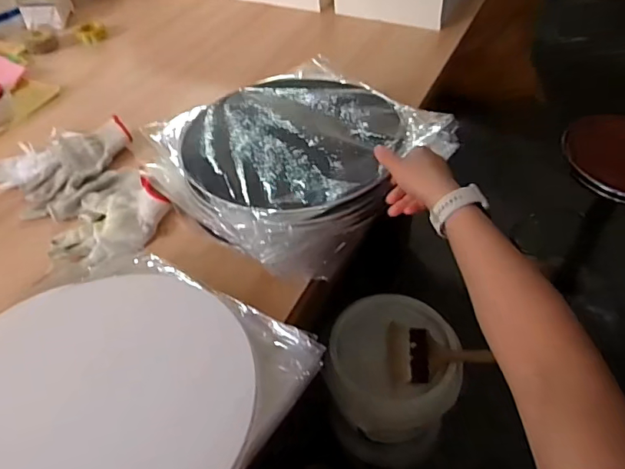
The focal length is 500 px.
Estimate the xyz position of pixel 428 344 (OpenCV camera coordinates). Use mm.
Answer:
(221, 210, 952)

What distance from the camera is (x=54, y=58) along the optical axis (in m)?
1.099

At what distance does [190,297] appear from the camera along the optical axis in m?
0.567

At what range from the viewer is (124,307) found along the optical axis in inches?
22.21

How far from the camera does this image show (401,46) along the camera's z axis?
109.5 centimetres

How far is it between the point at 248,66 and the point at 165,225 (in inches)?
18.96

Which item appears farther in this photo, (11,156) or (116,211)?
(11,156)

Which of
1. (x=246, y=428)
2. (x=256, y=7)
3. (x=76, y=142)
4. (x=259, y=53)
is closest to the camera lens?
(x=246, y=428)

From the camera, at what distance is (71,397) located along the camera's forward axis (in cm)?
50.0

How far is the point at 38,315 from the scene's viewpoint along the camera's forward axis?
55.5 centimetres

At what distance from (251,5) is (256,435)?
1.094 metres

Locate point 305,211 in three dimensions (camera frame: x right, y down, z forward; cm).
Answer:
(-0.8, -2.6, 58.6)

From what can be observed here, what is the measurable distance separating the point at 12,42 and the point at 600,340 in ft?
6.090

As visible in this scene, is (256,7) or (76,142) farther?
(256,7)

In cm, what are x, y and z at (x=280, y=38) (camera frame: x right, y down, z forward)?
(-7.0, -43.1, 110.5)

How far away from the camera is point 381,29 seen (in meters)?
1.136

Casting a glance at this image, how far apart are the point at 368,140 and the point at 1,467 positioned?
0.534 meters

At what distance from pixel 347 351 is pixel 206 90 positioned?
0.596m

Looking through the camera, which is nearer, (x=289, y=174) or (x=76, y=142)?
(x=289, y=174)

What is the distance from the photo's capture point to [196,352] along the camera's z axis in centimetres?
53.2

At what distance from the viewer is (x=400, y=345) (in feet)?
3.133

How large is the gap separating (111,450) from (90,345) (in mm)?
117

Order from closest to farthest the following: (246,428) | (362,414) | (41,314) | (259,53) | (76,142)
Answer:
1. (246,428)
2. (41,314)
3. (76,142)
4. (362,414)
5. (259,53)
